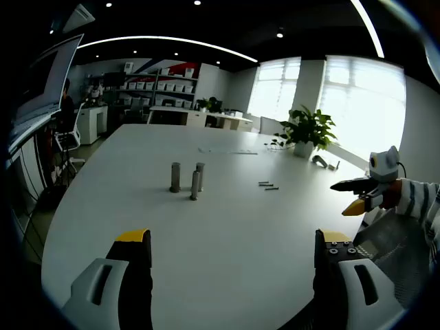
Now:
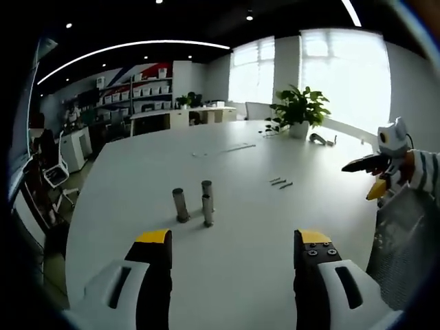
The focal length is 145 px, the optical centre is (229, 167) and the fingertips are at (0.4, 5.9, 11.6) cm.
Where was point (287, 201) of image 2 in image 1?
[269, 201]
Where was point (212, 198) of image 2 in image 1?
[202, 178]
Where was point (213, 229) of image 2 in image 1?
[197, 203]
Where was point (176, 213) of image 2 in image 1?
[170, 184]
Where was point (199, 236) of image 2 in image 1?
[183, 206]
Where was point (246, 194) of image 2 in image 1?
[234, 187]
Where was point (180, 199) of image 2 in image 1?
[176, 173]
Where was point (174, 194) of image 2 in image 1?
[172, 167]
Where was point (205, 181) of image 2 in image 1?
[199, 163]
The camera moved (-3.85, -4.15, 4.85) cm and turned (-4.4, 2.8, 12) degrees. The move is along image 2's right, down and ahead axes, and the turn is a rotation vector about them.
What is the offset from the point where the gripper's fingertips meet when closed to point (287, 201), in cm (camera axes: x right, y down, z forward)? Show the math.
Same point in image 1: (269, 201)
Lens distortion: too large to triangulate
Estimated depth: about 31.2 cm
Right of the camera: about 13.4 cm
Down from the camera: about 7.7 cm
From the fingertips = (right, down, depth) - fingertips = (13.4, 7.7, 31.2) - (0.4, 5.9, 11.6) = (13.0, 1.8, 19.6) cm
Is that point where the fingertips would close? no
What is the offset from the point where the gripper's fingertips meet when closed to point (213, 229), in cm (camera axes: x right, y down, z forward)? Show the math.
Same point in image 1: (197, 203)
Lens distortion: small
Without the rotation = (197, 203) rotated by (4.4, -2.8, -12) degrees = (197, 198)
Disparity in y = 198 - 229 = -31 px
Pixels from centre = 198 - 167 = 31 px
Depth = (focal length * move down - pixels from centre * move ahead) / disparity = (145 * (-4.15) - 31 * 4.85) / (-31) = (-601.75 - 150.35) / (-31) = -752.1 / (-31) = 24.3 cm
Right of the camera: about -2.9 cm
Down from the camera: about 11.0 cm
From the fingertips = (right, down, depth) - fingertips = (-2.9, 11.0, 24.3) - (0.4, 5.9, 11.6) = (-3.3, 5.1, 12.7) cm
Is that point where the fingertips would close? no
